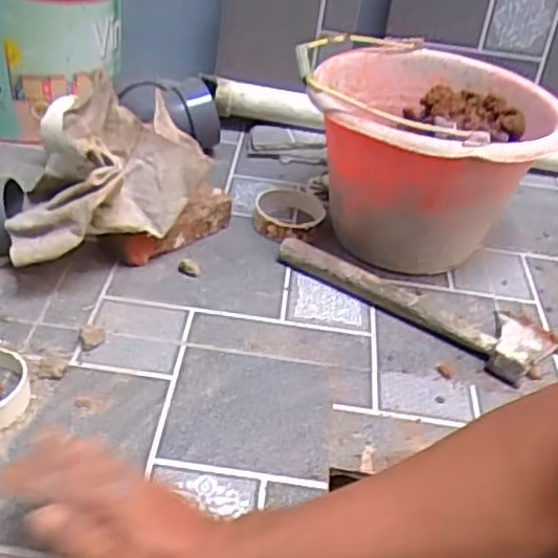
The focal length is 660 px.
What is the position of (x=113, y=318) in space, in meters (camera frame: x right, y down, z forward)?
(-0.175, 0.042, 0.699)

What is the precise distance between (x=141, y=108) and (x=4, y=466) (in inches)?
25.39

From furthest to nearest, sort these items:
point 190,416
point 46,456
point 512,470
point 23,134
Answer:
point 23,134 > point 190,416 > point 46,456 > point 512,470

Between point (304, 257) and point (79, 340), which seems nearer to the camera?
point (79, 340)

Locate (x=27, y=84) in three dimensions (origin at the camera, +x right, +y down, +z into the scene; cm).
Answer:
(-34.1, -26.4, 90.5)

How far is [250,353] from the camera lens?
0.68 meters

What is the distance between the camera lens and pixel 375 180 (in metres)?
0.74

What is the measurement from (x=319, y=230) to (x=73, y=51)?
1.350 ft

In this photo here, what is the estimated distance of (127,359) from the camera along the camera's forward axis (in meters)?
0.65

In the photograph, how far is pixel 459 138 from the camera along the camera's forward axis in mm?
689

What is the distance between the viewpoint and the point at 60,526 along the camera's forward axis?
405mm

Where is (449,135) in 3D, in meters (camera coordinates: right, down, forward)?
(0.175, -0.147, 0.694)

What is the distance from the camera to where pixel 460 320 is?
737 mm

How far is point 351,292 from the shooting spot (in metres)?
0.77

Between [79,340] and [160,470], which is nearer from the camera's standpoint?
[160,470]

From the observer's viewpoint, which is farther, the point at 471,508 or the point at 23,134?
the point at 23,134

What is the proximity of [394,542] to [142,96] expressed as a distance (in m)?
0.80

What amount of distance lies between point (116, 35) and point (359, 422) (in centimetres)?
66.9

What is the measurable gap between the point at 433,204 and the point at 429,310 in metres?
0.12

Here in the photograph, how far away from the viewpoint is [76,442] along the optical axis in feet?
1.82

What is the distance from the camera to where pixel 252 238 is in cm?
85.0

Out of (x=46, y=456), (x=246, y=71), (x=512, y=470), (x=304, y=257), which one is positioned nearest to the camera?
(x=512, y=470)

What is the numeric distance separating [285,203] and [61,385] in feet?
1.34
